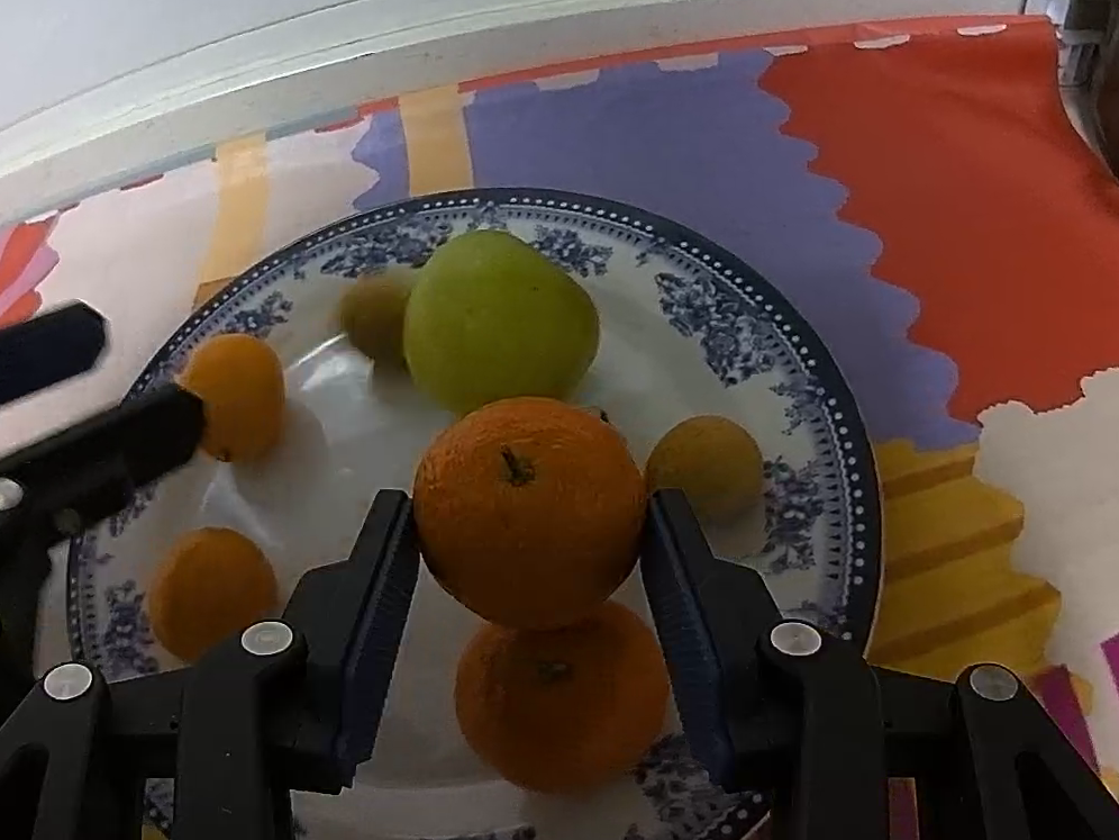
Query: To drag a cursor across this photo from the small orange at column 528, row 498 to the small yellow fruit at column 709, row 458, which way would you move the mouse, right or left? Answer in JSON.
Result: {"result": "right"}
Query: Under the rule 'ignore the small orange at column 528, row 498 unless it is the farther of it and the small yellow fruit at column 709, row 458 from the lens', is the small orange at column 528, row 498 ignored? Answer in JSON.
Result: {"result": "yes"}
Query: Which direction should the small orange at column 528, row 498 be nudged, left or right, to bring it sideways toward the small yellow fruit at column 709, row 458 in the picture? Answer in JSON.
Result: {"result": "right"}
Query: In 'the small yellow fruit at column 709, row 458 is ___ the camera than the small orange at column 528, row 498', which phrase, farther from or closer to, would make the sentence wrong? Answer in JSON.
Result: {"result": "closer to"}
